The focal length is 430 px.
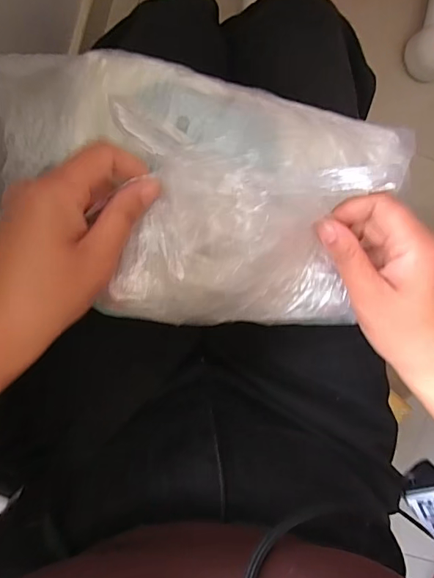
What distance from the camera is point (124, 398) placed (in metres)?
0.34

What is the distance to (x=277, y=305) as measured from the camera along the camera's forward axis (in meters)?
0.30

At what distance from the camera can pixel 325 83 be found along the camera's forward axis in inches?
13.86

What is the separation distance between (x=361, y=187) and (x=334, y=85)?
15.3cm

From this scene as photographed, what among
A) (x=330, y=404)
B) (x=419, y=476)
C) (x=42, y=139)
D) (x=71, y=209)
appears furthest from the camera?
(x=330, y=404)

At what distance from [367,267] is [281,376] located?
0.14m

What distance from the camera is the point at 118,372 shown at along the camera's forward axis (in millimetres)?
356

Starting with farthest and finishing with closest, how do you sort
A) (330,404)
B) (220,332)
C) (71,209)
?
(220,332)
(330,404)
(71,209)

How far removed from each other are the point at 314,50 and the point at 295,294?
0.20 m

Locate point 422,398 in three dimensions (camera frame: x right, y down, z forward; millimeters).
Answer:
(134, 71, 282)

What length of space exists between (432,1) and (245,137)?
789mm

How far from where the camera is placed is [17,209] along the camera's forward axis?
0.767ft

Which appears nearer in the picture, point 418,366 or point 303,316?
point 418,366

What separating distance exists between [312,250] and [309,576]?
190 millimetres

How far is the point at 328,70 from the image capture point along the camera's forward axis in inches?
13.90

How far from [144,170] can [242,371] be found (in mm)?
194

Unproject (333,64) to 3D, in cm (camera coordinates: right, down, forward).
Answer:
(9.4, -18.1, 35.5)

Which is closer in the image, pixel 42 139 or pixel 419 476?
pixel 42 139

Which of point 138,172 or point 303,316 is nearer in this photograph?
point 138,172

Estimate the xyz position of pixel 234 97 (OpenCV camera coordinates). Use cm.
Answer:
(1.1, -12.6, 28.8)

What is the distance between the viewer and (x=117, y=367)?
35.9 cm

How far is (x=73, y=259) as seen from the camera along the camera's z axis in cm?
24.1

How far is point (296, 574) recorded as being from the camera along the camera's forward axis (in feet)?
0.66
